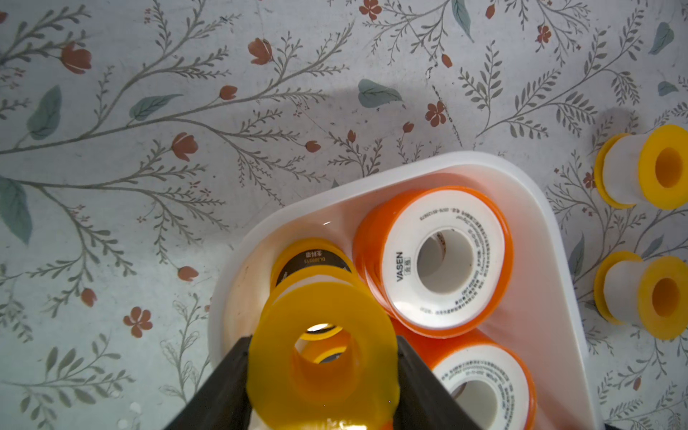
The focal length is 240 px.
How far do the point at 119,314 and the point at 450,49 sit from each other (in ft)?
0.915

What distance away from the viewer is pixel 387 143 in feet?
0.557

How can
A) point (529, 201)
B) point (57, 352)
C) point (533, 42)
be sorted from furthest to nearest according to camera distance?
point (533, 42), point (57, 352), point (529, 201)

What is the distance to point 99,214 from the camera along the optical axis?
0.146m

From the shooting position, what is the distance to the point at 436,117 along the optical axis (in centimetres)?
17.5

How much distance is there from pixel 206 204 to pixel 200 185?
12mm

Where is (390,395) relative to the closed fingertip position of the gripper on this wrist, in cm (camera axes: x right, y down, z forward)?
(2.0, 0.4, -1.9)

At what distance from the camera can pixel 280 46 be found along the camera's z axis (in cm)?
15.8

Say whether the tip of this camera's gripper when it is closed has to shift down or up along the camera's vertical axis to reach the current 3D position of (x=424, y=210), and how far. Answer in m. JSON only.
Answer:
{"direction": "up", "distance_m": 0.052}

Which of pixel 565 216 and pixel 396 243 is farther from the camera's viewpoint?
pixel 565 216

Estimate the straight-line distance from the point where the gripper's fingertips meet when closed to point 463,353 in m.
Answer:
0.077

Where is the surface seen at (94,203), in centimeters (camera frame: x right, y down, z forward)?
(-14.1, -0.5, 14.5)

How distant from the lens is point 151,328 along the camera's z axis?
6.01 inches

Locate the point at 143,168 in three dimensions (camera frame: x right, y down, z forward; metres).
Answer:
(-0.113, -0.025, 0.149)

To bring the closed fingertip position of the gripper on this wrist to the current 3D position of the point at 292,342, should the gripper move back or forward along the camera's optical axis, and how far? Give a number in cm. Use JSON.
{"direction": "back", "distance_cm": 2.0}

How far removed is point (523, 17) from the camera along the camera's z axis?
0.603ft

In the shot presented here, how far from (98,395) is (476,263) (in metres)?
0.237

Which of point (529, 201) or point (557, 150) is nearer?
point (529, 201)

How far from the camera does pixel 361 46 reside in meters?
0.166

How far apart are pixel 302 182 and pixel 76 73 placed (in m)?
0.146

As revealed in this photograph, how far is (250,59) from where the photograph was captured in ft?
0.511

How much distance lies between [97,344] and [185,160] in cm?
11.9

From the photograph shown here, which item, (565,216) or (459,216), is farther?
(565,216)

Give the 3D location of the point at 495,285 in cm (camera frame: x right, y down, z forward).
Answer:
(9.0, 3.6, 12.8)

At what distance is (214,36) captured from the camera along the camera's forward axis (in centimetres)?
15.3

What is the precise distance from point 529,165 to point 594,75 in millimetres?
89

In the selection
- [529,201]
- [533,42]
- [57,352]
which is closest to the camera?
[529,201]
